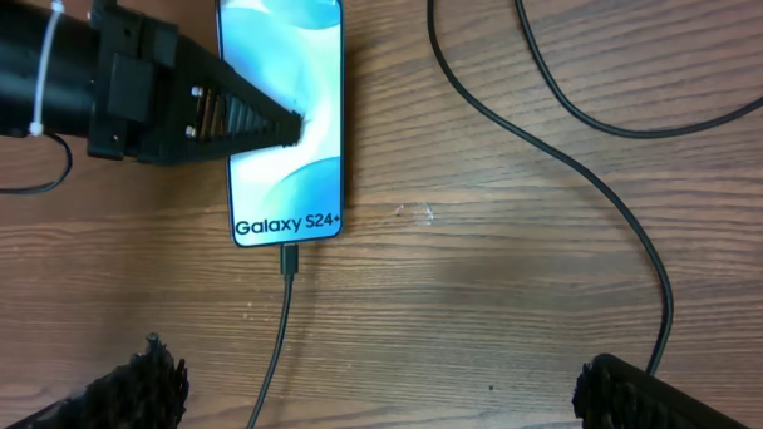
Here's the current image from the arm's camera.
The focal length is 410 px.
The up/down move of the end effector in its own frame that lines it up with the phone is 7.5 centimetres up.
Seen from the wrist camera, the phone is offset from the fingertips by 6.9 centimetres left.
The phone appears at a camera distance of 25.2 centimetres.
